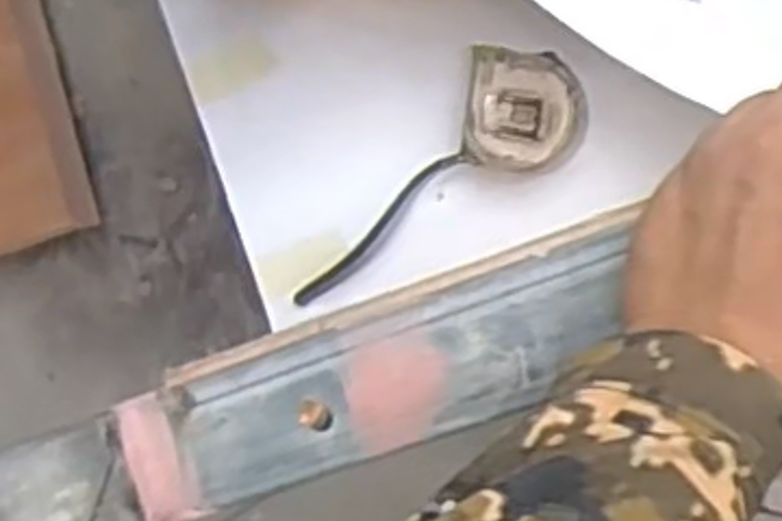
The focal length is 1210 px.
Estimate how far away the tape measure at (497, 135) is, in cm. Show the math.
Opposite edges: (495, 45), (302, 307)
True size ≈ 17.1 cm
Size in pixels = √((495 - 302)² + (307 - 45)²) = 325 px
Distance from the camera = focal length × true size / size in pixels = 1210 × 17.1 / 325 = 63.7 cm
